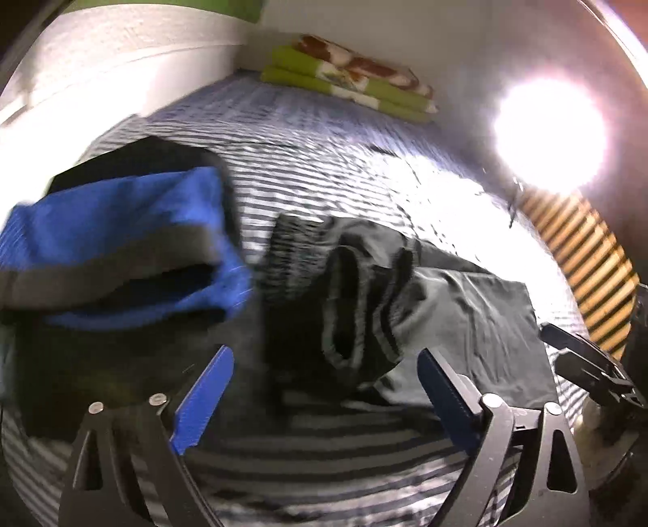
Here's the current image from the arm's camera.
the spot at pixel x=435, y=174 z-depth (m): 0.672
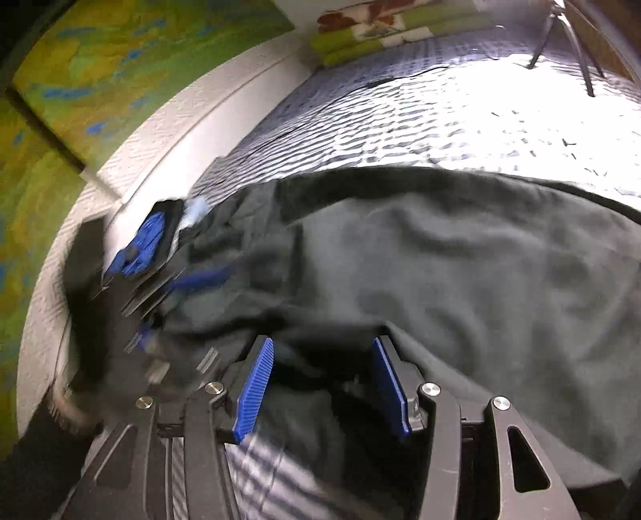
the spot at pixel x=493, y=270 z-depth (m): 0.112
